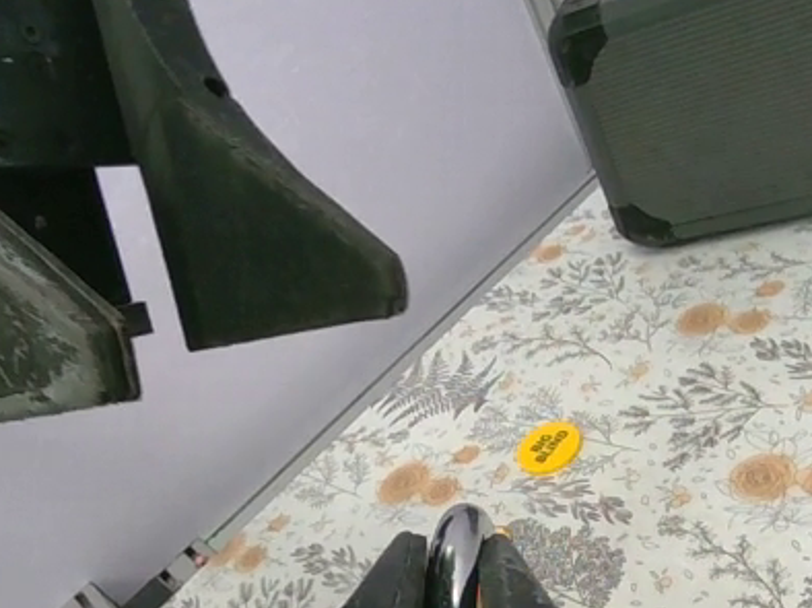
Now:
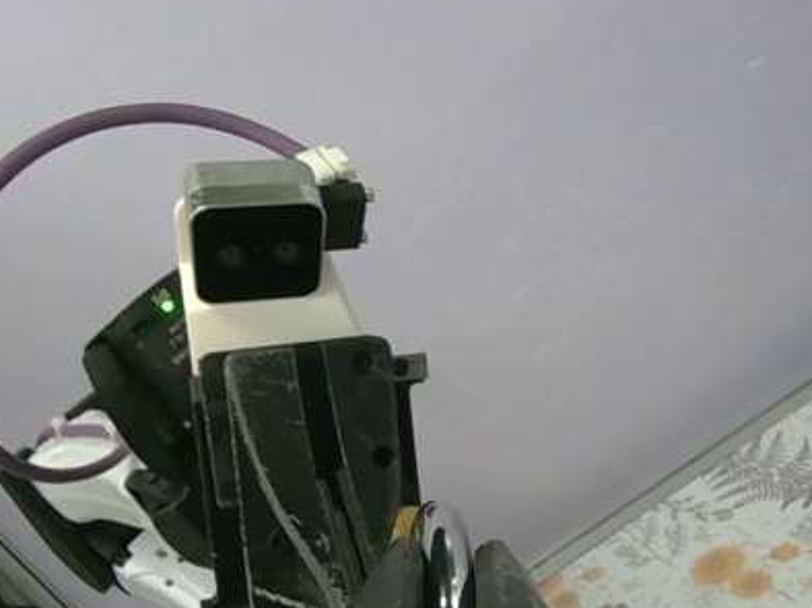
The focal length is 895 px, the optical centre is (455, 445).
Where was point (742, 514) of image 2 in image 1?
[418, 431]
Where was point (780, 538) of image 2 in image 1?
[458, 444]
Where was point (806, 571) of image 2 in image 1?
[490, 466]
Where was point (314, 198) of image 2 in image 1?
moved
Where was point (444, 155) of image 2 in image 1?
hidden
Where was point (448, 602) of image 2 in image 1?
moved
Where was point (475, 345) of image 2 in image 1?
hidden
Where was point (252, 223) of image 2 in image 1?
moved
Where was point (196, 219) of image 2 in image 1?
moved
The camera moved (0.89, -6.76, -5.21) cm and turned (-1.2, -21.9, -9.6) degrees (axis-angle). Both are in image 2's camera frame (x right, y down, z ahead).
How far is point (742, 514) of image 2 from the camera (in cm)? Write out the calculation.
Same point in image 1: (418, 431)
Lens distortion: small
With the camera's turn undone = (418, 431) rotated by (1.2, 21.9, 9.6) degrees = (776, 434)
Parallax in y = 434 − 514 = -80 px
Pixels from centre = 434 − 445 = -11 px
Depth = (focal length × move down − pixels from centre × move ahead) / parallax = (895 × (-6.76) − (-11) × (-5.21)) / (-80) = (-6050.2 − 57.31) / (-80) = -6107.51 / (-80) = 76.3 cm
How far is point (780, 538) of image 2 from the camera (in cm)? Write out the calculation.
Same point in image 1: (458, 444)
Lens distortion: small
With the camera's turn undone = (458, 444) rotated by (1.2, 21.9, 9.6) degrees = (818, 455)
Parallax in y = 455 − 538 = -83 px
Pixels from centre = 455 − 445 = 10 px
Depth = (focal length × move down − pixels from centre × move ahead) / parallax = (895 × (-6.76) − 10 × (-5.21)) / (-83) = (-6050.2 − (-52.1)) / (-83) = -5998.1 / (-83) = 72.3 cm
